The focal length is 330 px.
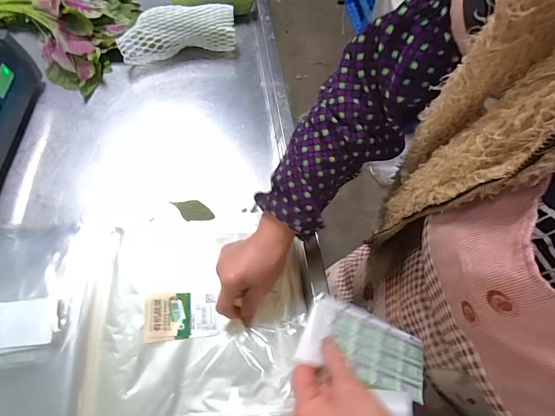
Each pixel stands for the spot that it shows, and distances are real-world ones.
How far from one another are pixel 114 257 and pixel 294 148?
0.910 ft

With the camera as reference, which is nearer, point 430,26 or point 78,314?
point 430,26

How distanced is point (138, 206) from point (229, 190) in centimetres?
13.8

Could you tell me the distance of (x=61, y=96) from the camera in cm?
59.1

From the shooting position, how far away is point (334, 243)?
130.6 centimetres

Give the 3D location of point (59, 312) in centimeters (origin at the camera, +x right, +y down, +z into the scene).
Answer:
(-27.1, 13.0, 38.0)

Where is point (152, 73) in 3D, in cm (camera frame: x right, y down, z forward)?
(-24.0, -25.3, 62.8)

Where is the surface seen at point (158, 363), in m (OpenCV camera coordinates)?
(-0.145, 0.188, 0.379)

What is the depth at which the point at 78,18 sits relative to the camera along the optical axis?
2.023 feet

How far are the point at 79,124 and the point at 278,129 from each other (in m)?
0.347

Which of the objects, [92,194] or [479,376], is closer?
[479,376]

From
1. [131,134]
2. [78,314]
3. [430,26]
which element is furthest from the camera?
[131,134]

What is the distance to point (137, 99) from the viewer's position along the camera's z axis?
23.44 inches

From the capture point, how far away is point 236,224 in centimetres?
48.3

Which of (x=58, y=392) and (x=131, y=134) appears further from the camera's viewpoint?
(x=131, y=134)

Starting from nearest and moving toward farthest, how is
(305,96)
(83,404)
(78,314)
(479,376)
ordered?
(479,376)
(83,404)
(78,314)
(305,96)

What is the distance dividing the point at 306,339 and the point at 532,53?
0.277 m

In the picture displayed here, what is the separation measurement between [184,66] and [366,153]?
444 mm

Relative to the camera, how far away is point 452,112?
0.867 feet

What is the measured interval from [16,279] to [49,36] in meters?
0.499

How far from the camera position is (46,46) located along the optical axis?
0.633m

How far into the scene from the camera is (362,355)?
0.340m

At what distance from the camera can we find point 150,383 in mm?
366
